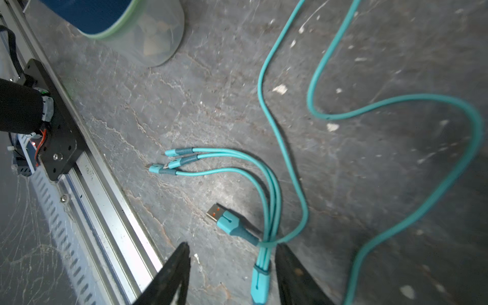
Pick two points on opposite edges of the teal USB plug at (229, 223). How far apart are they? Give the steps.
True span ≈ 5.0 cm
Opposite edges: (210, 208), (257, 244)
Span in pixels = √((257 − 210)² + (244 − 208)²) = 59 px
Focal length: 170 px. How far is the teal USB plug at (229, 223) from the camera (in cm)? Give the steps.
Depth = focal length × true span / span in pixels = 170 × 5.0 / 59 = 14.4 cm
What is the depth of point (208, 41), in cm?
18.0
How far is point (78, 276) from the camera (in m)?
0.212
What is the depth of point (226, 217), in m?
0.149
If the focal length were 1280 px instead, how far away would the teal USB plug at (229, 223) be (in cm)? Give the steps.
Depth = focal length × true span / span in pixels = 1280 × 5.0 / 59 = 108.5 cm
